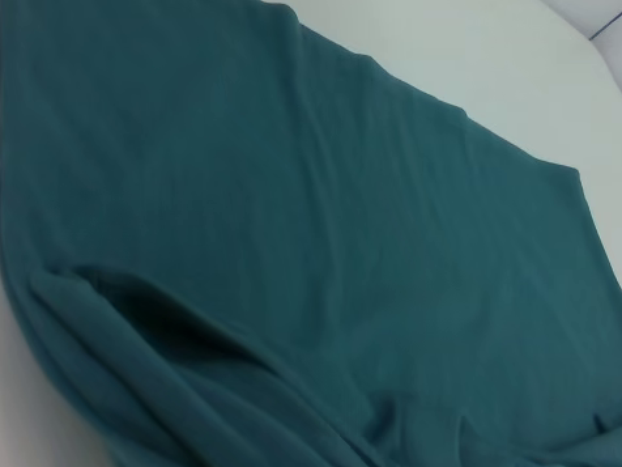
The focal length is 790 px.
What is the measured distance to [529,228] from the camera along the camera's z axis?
1.963ft

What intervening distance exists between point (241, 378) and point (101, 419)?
6.2 centimetres

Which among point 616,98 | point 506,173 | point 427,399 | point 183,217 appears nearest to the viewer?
point 183,217

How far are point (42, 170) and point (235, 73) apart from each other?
0.162 metres

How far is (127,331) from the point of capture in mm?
267

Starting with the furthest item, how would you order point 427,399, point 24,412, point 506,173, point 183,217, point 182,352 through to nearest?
point 506,173 > point 427,399 > point 183,217 > point 182,352 > point 24,412

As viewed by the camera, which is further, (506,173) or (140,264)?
(506,173)

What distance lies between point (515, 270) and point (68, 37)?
32.9cm

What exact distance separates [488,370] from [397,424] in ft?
0.344

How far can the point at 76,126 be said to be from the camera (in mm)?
332

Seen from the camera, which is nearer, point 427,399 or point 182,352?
point 182,352

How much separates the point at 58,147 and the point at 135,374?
0.358ft

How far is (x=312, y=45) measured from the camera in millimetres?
522

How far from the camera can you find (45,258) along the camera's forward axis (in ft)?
0.934

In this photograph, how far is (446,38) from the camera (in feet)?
2.358

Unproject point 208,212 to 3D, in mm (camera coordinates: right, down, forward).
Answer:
(-46, -9, 355)

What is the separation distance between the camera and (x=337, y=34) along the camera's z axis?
1.867 feet

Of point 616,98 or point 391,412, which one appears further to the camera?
point 616,98

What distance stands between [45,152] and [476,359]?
0.258 meters

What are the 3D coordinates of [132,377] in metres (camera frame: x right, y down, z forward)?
(-0.059, 0.048, 0.261)

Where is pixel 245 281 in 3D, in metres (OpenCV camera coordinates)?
(-0.029, 0.021, 0.343)

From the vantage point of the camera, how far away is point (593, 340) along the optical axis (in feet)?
1.862

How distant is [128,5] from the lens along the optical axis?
40.6 centimetres
